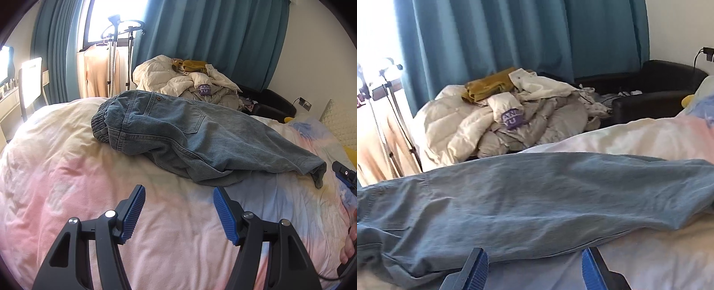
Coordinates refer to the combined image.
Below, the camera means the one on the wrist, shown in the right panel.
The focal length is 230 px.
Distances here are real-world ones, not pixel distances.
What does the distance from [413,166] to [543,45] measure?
1158 millimetres

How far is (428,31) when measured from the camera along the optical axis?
3.943 feet

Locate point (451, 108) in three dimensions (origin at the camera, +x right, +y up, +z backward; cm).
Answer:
(-42.2, 19.7, -112.6)

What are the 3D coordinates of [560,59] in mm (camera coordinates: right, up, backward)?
(165, 577, -1478)

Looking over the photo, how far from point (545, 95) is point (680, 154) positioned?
0.68m

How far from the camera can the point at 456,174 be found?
0.45m

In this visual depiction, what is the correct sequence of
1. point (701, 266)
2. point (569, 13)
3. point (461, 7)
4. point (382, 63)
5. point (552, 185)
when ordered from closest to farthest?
point (701, 266) → point (552, 185) → point (382, 63) → point (461, 7) → point (569, 13)

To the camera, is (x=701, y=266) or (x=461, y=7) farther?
(x=461, y=7)

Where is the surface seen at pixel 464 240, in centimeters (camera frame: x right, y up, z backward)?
(-10.4, -13.6, -30.4)

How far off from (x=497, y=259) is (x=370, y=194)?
345mm

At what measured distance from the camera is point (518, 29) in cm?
134.2

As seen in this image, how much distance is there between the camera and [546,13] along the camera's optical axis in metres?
1.33

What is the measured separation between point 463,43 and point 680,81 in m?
1.33

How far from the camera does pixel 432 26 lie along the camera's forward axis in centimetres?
120.5

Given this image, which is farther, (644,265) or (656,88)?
(656,88)

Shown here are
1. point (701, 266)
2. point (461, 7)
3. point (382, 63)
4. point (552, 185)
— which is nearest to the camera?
point (701, 266)

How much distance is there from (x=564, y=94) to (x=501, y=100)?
11.13 inches

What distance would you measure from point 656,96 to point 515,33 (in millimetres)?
908

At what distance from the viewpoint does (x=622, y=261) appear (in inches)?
11.44

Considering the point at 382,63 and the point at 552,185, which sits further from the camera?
the point at 382,63

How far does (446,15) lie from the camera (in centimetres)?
118.8

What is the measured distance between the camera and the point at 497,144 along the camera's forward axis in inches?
39.05

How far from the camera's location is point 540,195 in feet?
1.28
